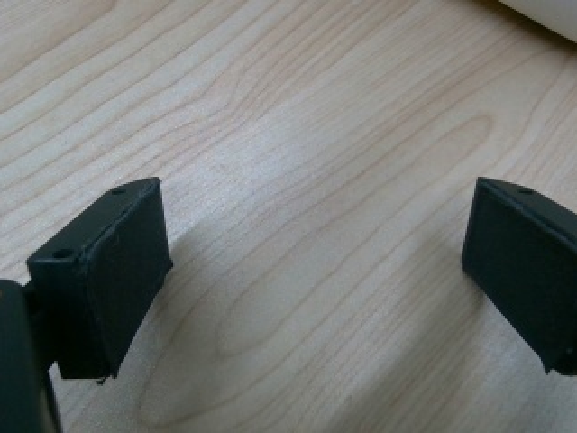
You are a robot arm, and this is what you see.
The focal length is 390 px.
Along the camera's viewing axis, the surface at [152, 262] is 3.5 inches out.
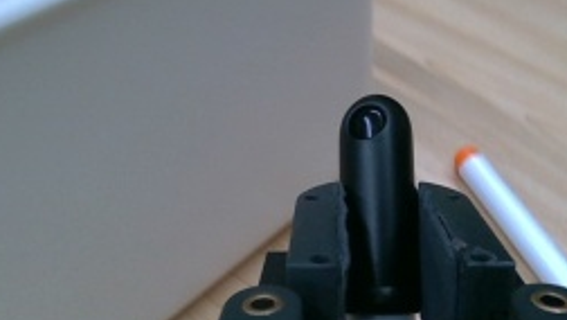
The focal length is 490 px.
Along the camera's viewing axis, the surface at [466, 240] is 2.9 inches out.
